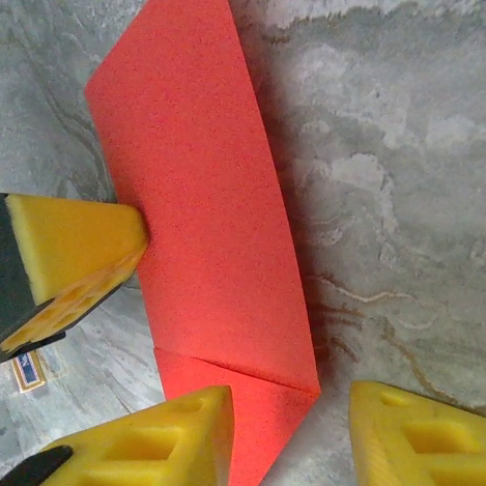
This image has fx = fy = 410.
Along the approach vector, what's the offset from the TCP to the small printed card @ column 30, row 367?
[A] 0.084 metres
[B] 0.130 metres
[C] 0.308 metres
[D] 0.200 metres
[D] 0.200 metres
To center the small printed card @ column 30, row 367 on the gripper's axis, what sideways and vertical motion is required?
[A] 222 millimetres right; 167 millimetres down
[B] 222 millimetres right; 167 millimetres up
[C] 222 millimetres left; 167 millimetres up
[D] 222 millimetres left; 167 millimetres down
[D] 222 millimetres left; 167 millimetres down
